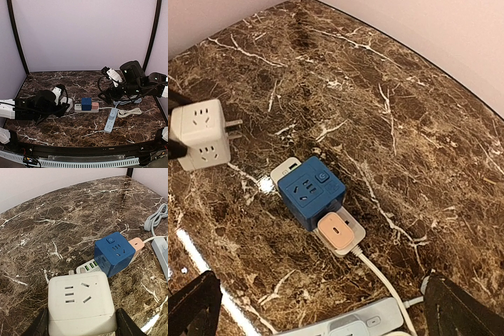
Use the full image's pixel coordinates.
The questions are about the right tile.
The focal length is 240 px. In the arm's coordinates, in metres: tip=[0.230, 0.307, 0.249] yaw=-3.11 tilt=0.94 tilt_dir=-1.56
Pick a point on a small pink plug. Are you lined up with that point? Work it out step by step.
Small pink plug: pixel (336, 231)
Where the gripper would land, going straight down: (319, 286)
Gap right in the picture ≈ 0.018 m
Gap up in the picture ≈ 0.062 m
Picture right, in the arm's axes = (cos(yaw), sin(yaw)) = (cos(-3.11), sin(-3.11)) = (-1.000, -0.032)
Picture up, in the arm's axes = (-sin(yaw), cos(yaw)) = (0.032, -1.000)
Move = gap right × picture right + gap up × picture up = 0.018 × (-1.000, -0.032) + 0.062 × (0.032, -1.000) = (-0.016, -0.063) m
Target = tip + move = (0.230, 0.307) + (-0.016, -0.063) = (0.214, 0.244) m
Length of the move = √((-0.016)² + (-0.063)²) = 0.065 m
Lined up (within 0.02 m)? 0.065 ≥ 0.02, so no
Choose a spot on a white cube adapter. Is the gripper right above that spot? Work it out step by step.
White cube adapter: pixel (201, 134)
Where the gripper would land, going straight down: (319, 286)
Gap right in the picture ≈ -0.118 m
Gap up in the picture ≈ 0.132 m
Picture right, in the arm's axes = (cos(yaw), sin(yaw)) = (cos(-3.11), sin(-3.11)) = (-1.000, -0.032)
Picture up, in the arm's axes = (-sin(yaw), cos(yaw)) = (0.032, -1.000)
Move = gap right × picture right + gap up × picture up = -0.118 × (-1.000, -0.032) + 0.132 × (0.032, -1.000) = (0.122, -0.128) m
Target = tip + move = (0.230, 0.307) + (0.122, -0.128) = (0.352, 0.179) m
Length of the move = √(0.122² + (-0.128)²) = 0.177 m
Lined up (within 0.02 m)? 0.177 ≥ 0.02, so no
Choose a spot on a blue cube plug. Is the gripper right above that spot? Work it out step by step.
Blue cube plug: pixel (309, 192)
Where the gripper would land, going straight down: (319, 286)
Gap right in the picture ≈ -0.012 m
Gap up in the picture ≈ 0.104 m
Picture right, in the arm's axes = (cos(yaw), sin(yaw)) = (cos(-3.11), sin(-3.11)) = (-1.000, -0.032)
Picture up, in the arm's axes = (-sin(yaw), cos(yaw)) = (0.032, -1.000)
Move = gap right × picture right + gap up × picture up = -0.012 × (-1.000, -0.032) + 0.104 × (0.032, -1.000) = (0.015, -0.104) m
Target = tip + move = (0.230, 0.307) + (0.015, -0.104) = (0.245, 0.203) m
Length of the move = √(0.015² + (-0.104)²) = 0.105 m
Lined up (within 0.02 m)? 0.105 ≥ 0.02, so no
